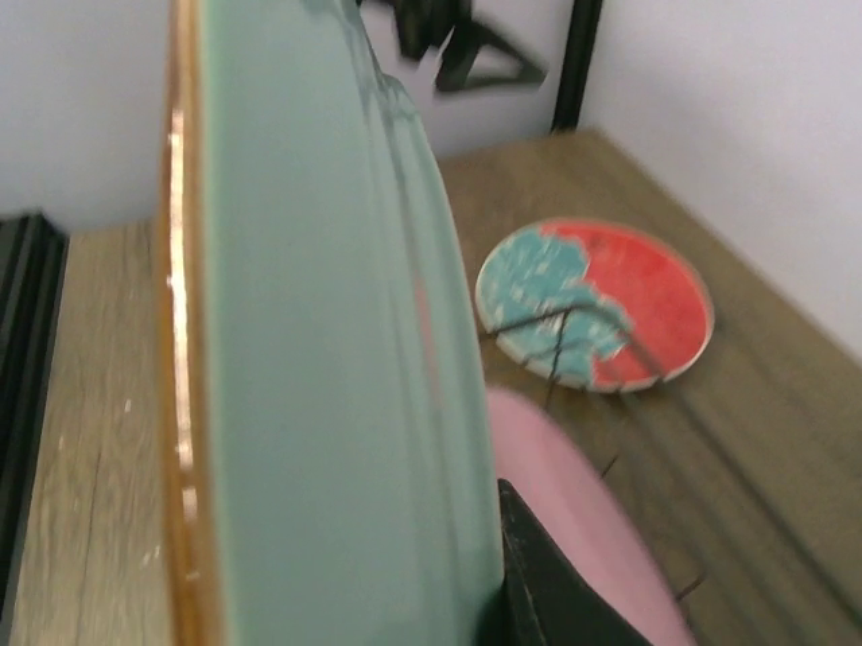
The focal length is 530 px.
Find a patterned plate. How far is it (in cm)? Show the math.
Pixel: (555, 263)
Opposite edges: (507, 237), (687, 367)
Size in the image = √((687 − 507)² + (367 − 237)²) = 222 px
True size ≈ 21.7 cm
Distance = focal length × true size ÷ size in the image = 530 × 21.7 ÷ 222 = 51.8 cm
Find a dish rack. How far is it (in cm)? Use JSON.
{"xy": [741, 595], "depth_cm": 34.6}
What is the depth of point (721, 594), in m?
0.347
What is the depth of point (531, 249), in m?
0.552
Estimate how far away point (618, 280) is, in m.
0.530
